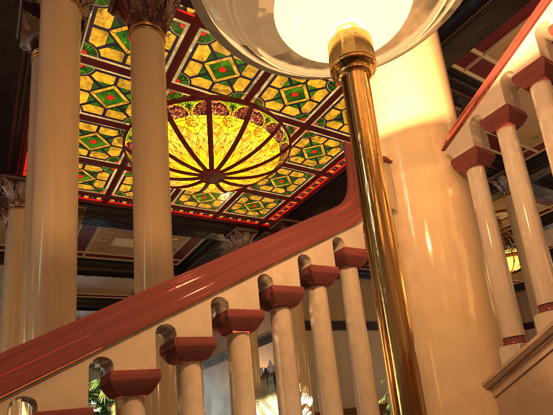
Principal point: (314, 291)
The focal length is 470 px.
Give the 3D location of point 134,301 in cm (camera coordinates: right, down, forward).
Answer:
(-40, 2, 104)

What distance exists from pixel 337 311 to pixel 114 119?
34.8ft

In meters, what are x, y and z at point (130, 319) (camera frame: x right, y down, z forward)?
(-0.38, 0.06, 0.99)

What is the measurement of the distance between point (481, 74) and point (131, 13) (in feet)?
17.8

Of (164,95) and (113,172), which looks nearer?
(164,95)

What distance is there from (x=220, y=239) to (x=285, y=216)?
1.78m

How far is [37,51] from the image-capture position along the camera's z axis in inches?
200

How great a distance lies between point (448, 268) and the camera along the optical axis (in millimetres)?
1476

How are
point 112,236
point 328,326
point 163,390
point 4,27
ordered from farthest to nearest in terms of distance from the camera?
point 112,236 > point 4,27 > point 163,390 > point 328,326

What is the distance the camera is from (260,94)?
7415mm

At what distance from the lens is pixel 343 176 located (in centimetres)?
1021

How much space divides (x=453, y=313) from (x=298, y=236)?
0.53 m

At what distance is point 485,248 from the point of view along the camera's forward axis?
146 centimetres

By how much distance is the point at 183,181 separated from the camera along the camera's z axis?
869 cm

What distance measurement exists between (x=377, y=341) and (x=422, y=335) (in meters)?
16.1

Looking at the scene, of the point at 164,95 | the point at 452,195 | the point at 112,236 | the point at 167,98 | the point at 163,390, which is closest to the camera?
the point at 452,195

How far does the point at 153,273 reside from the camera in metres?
4.22

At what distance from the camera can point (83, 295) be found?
1614cm

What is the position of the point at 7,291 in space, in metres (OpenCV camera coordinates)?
(-5.06, 0.01, 7.77)

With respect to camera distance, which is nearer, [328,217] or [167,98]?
[328,217]

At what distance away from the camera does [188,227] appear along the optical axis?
1129 centimetres

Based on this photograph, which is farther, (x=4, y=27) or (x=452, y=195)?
(x=4, y=27)

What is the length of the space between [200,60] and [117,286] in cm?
1078
